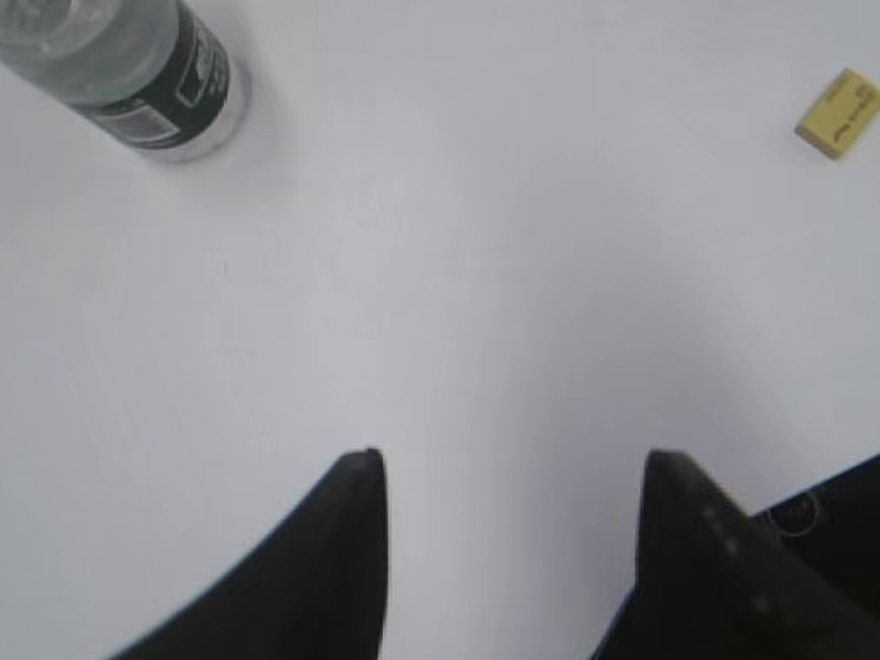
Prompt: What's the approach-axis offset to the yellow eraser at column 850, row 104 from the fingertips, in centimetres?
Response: 27

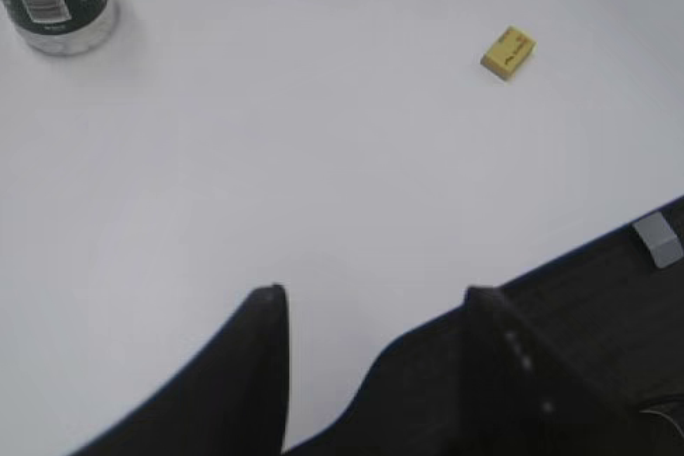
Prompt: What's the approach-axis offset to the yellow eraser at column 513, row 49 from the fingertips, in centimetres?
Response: 34

